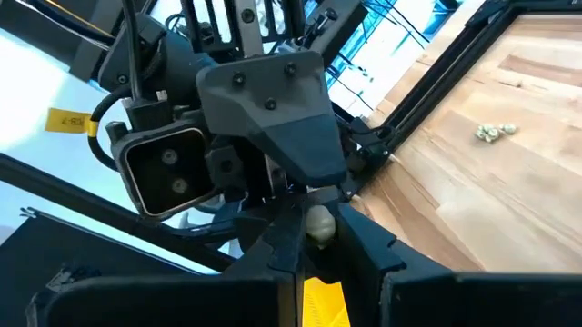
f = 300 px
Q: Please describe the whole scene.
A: A black robotic arm with a gripper fills much of the view, and a small pale object sits between its fingers. A light wooden tabletop with a few small pale items on it is at the right, bordered by a black frame. Something bright yellow shows at the bottom, and the background is brightly lit.
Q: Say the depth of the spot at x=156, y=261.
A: 2455 millimeters
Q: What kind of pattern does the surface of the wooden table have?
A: It has a pattern of light and darker wood strips joined together, with visible grain.
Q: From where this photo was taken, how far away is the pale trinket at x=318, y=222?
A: 97 millimeters
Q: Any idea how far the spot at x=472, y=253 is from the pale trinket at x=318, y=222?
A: 335 millimeters
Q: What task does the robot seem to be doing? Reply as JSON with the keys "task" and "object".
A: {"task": "picking up or moving a small object with the gripper", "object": "small pale rounded item"}
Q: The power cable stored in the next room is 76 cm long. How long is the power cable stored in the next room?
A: The power cable in the next room is 76 cm long.
